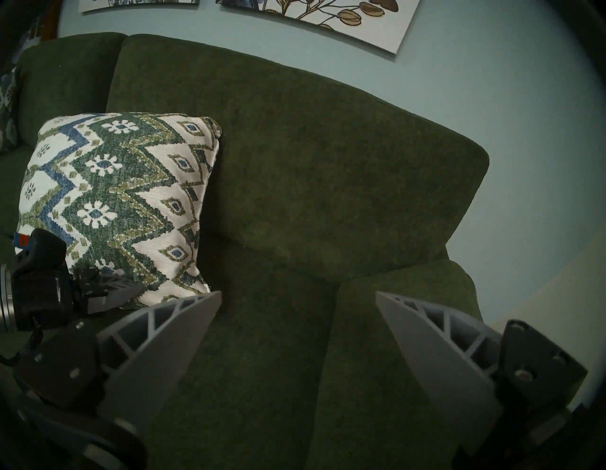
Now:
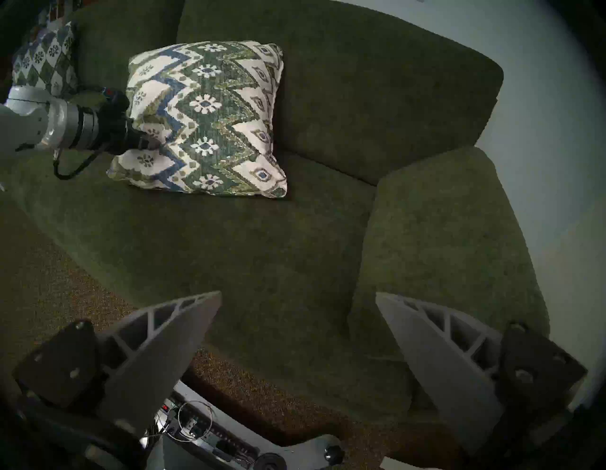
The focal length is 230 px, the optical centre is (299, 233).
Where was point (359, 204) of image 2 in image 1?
[316, 321]
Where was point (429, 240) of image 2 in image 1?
[394, 431]
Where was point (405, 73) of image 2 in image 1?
[371, 168]
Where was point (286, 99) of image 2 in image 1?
[223, 189]
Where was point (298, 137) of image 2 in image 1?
[243, 232]
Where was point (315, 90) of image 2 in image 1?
[263, 184]
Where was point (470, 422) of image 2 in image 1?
on the gripper
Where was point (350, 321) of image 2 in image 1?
out of view
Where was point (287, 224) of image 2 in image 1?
[221, 367]
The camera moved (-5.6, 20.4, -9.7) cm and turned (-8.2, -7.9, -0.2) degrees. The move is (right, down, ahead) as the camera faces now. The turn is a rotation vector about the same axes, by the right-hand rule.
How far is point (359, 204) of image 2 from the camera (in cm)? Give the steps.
Match in image 1: (316, 321)
Lens distortion: small
With the camera's turn undone = (316, 321) rotated by (8.2, 7.9, 0.2) degrees = (347, 286)
Shift in y = 286 - 204 = 82 px
Pixels from centre = 286 - 233 = 53 px
Depth = (focal length × move down - pixels from centre × move ahead) / shift = (230 × 20.4 - 53 × (-9.7)) / 82 = (4692 - (-514.1)) / 82 = 5206.1 / 82 = 63.5 cm
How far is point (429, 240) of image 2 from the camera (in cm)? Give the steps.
Match in image 1: (394, 431)
Lens distortion: too large to triangulate
Depth ≈ 35.9 cm
